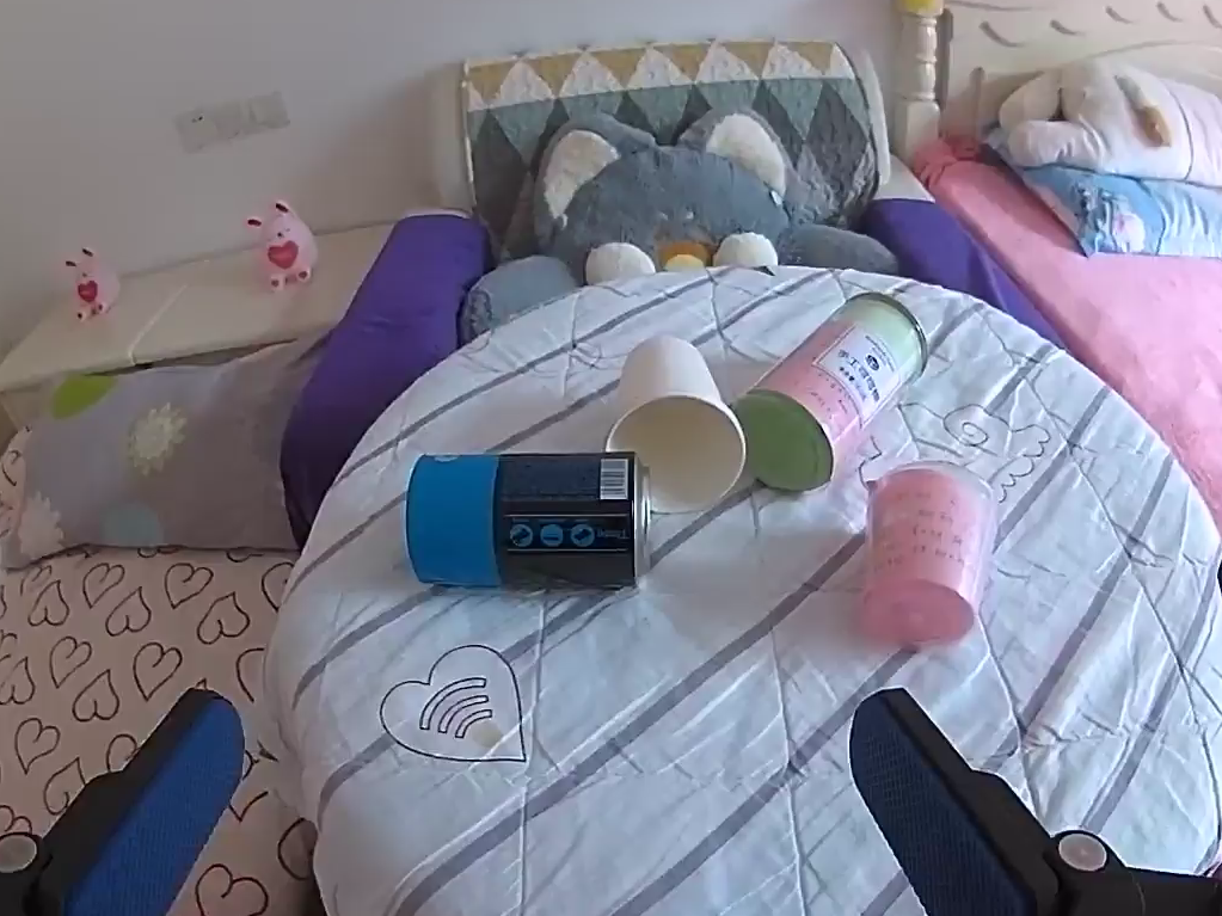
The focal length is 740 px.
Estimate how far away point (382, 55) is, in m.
1.194
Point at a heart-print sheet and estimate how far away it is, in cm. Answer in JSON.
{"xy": [36, 676], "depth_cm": 91.6}
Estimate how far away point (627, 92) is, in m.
1.064
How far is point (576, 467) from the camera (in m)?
0.344
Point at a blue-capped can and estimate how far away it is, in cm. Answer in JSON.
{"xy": [487, 520], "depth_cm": 34.0}
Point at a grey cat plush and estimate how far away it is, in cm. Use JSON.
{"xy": [620, 202], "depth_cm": 101.0}
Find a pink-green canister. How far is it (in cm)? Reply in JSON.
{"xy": [853, 368], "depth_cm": 37.4}
